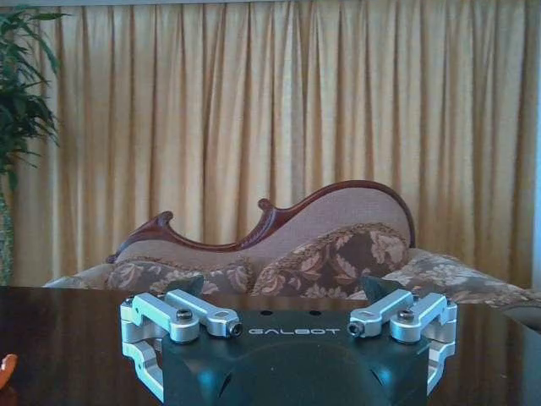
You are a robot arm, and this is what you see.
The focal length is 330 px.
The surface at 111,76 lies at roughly 241 centimetres from the camera.
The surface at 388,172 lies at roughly 235 centimetres from the camera.
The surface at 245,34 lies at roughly 235 centimetres from the camera.
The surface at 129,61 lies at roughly 240 centimetres from the camera.
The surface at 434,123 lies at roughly 231 centimetres from the camera.
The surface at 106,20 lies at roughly 240 centimetres from the camera.
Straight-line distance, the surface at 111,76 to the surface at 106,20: 41 centimetres.
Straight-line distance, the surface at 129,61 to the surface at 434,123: 224 centimetres.
